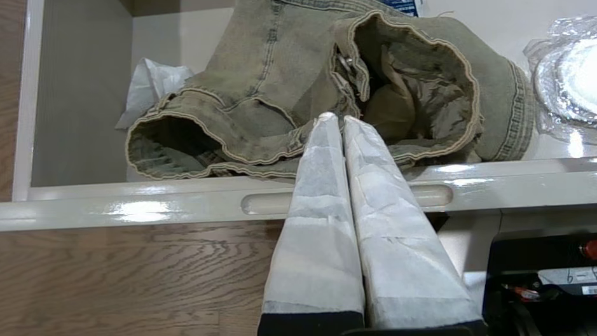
Measured from the camera, the surface at (117, 115) is 466 millimetres away.
The picture puts the surface at (566, 143) at a depth of 441 millimetres.
From the lens, the surface at (439, 17) is about 365 millimetres away.
